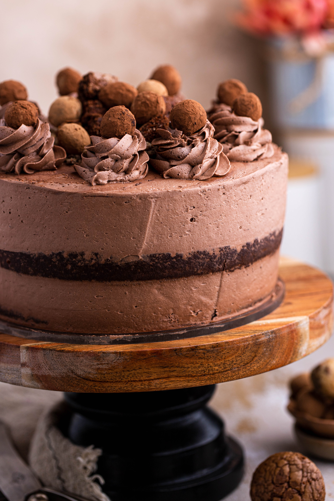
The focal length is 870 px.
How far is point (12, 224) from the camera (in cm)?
55.0
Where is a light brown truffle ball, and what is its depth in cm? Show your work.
Location: (117, 94)
Edge pixels: (98, 96), (137, 92)
Span in the image = √((137 - 98)² + (96 - 92)²) = 39 px
Actual span ≈ 2.7 cm
Depth = focal length · actual span / span in the image = 870 · 2.7 / 39 = 60.2 cm
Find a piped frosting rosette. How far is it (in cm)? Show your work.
Location: (190, 154)
Edge pixels: (156, 151), (229, 160)
Span in the image = √((229 - 156)² + (160 - 151)²) = 74 px
Actual span ≈ 4.6 cm
Depth = focal length · actual span / span in the image = 870 · 4.6 / 74 = 54.1 cm
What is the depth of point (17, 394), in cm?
79.7
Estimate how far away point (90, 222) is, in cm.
52.9
